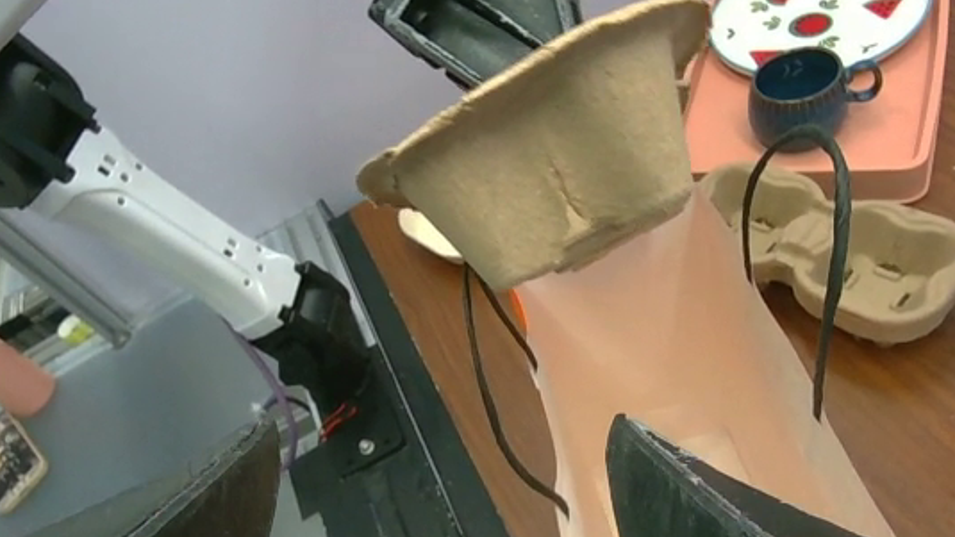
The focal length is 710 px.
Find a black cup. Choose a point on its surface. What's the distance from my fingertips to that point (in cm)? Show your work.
Where the fingertips would meet: at (441, 427), depth ~ 14.9 cm
Black cup: at (800, 86), depth ~ 64.3 cm
Ahead = object depth - fingertip depth = 64.3 - 14.9 = 49.4 cm
Right of the fingertips ~ 32.7 cm
Down from the fingertips ~ -25.5 cm
Distance = sqrt(ahead**2 + right**2 + down**2) = sqrt(49.4**2 + 32.7**2 + (-25.5)**2) = 64.5 cm
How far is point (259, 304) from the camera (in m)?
0.559
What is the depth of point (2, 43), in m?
0.377
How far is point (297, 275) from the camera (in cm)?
59.1
